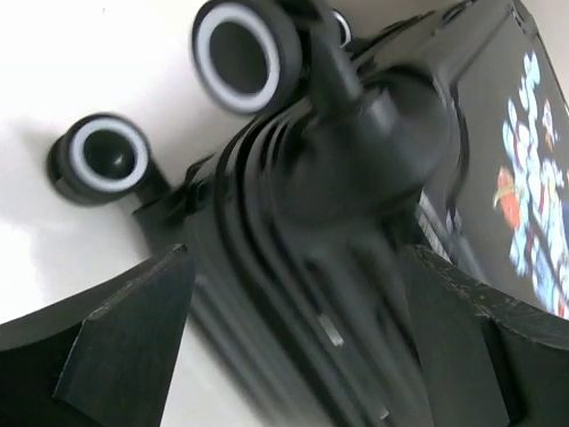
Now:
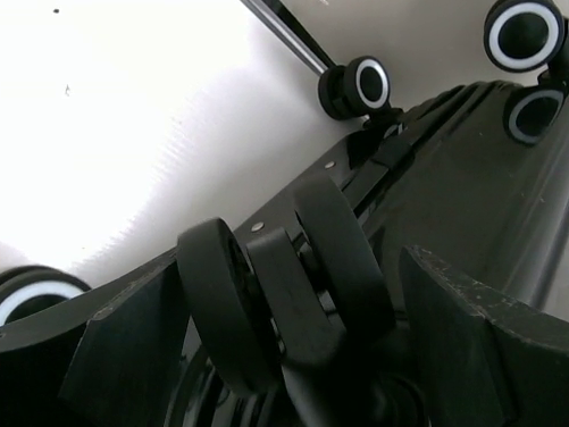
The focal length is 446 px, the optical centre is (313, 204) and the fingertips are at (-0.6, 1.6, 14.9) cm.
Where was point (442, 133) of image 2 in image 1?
[387, 39]
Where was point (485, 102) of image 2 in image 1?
[422, 21]
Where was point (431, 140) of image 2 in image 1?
[379, 43]
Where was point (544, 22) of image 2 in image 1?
out of view
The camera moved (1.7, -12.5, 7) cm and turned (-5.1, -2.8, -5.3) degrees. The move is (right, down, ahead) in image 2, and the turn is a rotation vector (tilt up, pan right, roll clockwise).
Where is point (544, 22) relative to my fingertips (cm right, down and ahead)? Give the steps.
Same point in image 1: out of view, so can't triangulate
Depth ≈ 30.3 cm
Right of the camera ≈ 15.9 cm
Down from the camera ≈ -12.5 cm
From the fingertips = (right, down, depth) − fingertips = (15.9, -12.5, 30.3) − (-0.6, 1.6, 14.9) = (16.5, -14.1, 15.4) cm
Would the fingertips close on that exact spot? no
